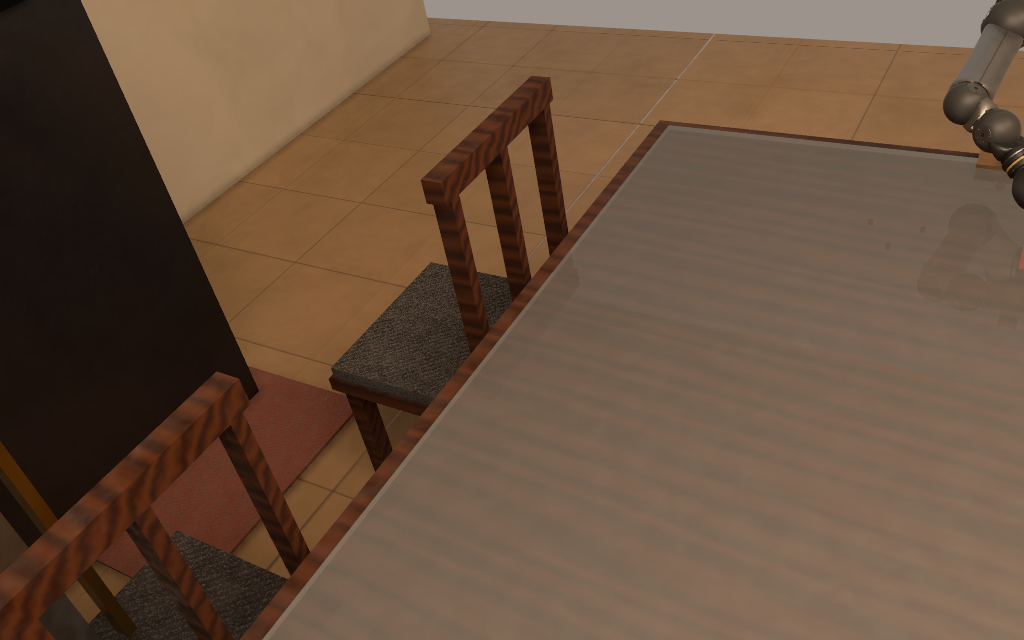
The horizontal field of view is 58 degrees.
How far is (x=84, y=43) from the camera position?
2118mm

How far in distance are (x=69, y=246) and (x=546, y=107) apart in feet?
3.903

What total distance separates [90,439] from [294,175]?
1.860 meters

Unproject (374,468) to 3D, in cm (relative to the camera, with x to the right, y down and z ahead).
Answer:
(-35.8, 38.7, 239.9)

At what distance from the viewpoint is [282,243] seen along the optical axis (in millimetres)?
3539

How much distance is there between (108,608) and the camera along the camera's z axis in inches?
60.83

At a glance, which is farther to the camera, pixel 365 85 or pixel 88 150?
pixel 365 85

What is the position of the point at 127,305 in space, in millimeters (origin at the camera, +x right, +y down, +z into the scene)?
(-987, -37, 2366)

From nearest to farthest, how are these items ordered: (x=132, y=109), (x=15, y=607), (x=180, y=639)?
(x=15, y=607) → (x=180, y=639) → (x=132, y=109)

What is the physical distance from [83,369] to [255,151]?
6.441ft

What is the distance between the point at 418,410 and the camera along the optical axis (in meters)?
2.082

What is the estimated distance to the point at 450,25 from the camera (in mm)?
5025

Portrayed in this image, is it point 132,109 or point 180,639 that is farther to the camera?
point 132,109

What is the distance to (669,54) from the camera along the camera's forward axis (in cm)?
429.4

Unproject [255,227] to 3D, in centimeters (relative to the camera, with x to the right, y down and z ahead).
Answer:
(-102.1, -36.8, 366.7)

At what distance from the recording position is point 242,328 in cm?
314.9

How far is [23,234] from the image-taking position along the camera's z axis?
82.01 inches

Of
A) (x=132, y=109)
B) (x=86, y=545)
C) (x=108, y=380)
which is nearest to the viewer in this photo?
(x=86, y=545)

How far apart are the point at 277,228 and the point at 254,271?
284 millimetres

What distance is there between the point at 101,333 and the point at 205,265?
48.09 inches

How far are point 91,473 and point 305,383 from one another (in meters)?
0.679

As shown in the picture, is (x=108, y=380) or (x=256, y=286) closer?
(x=108, y=380)

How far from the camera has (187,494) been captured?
255.6 cm
